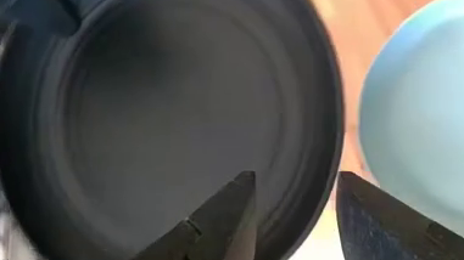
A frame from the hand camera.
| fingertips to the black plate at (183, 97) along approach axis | 111 millimeters |
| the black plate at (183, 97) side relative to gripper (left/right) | left |
